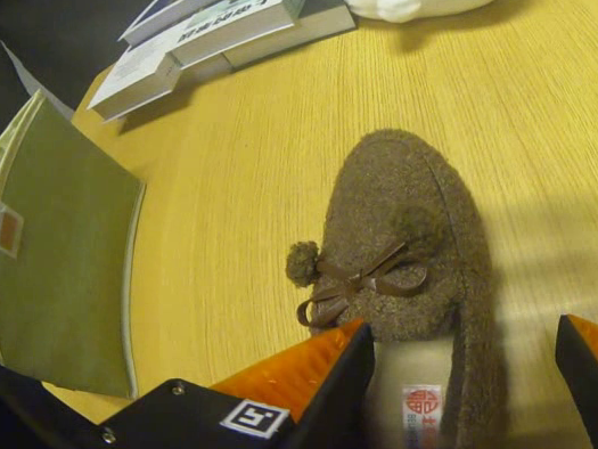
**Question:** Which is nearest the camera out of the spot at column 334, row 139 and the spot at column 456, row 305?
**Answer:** the spot at column 456, row 305

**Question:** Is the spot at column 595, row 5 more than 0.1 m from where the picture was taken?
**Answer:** yep

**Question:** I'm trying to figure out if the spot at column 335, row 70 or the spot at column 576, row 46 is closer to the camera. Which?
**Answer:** the spot at column 576, row 46

